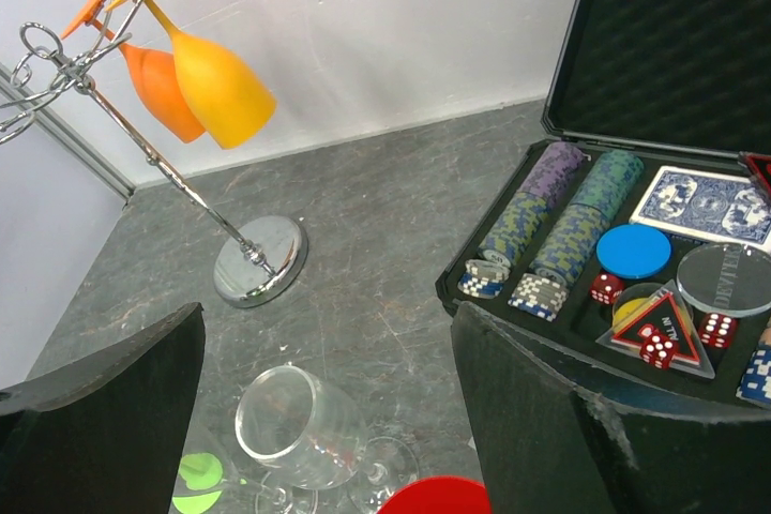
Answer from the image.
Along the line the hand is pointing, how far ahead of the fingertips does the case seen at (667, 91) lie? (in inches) Estimated 11.3 inches.
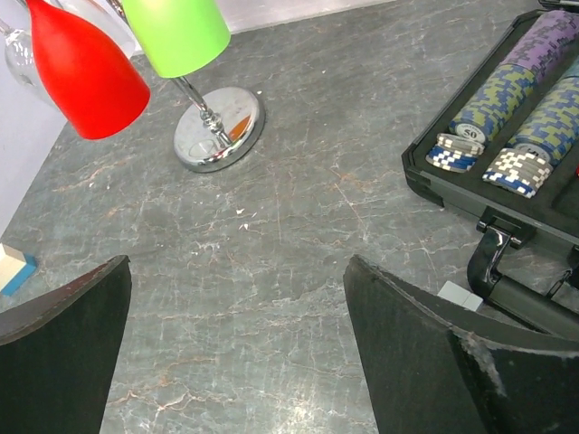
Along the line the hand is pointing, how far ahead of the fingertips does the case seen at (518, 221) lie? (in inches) Estimated 4.1 inches.
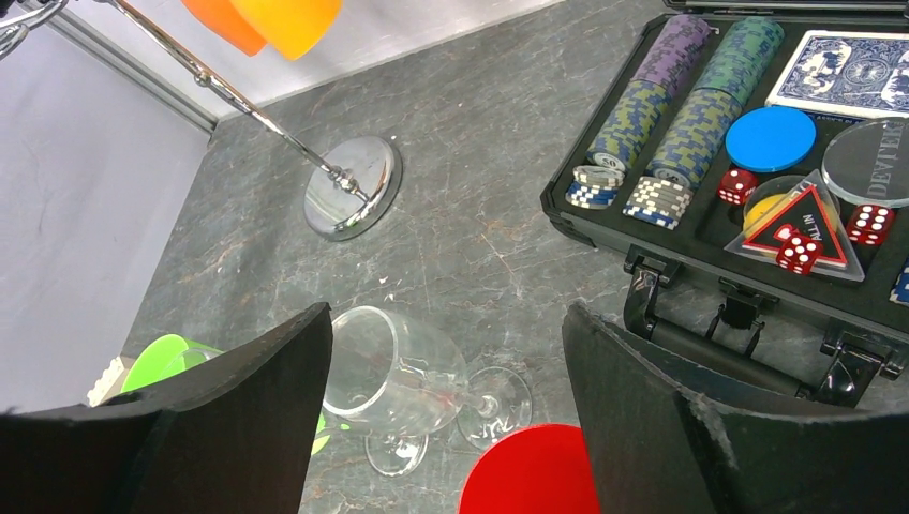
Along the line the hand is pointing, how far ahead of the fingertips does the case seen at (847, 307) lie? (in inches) Estimated 2.2 inches.
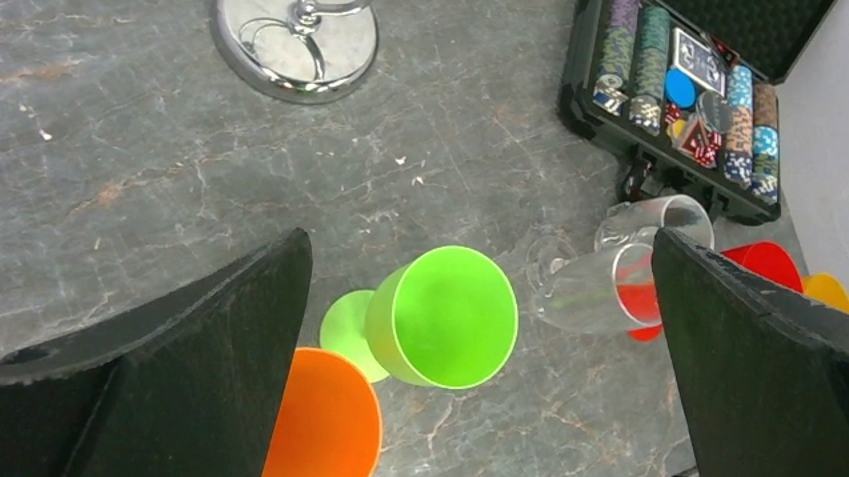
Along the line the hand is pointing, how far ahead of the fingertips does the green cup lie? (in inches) Estimated 2.9 inches.
